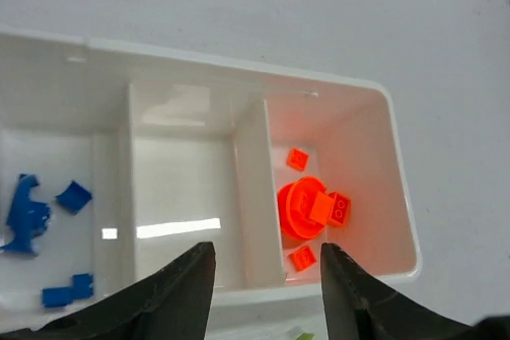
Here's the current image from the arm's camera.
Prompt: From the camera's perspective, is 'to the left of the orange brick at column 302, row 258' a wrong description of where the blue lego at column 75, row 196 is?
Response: No.

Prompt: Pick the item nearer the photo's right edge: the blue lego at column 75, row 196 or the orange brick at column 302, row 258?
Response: The orange brick.

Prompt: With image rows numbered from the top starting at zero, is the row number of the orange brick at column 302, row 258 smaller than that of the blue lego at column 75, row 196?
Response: No.

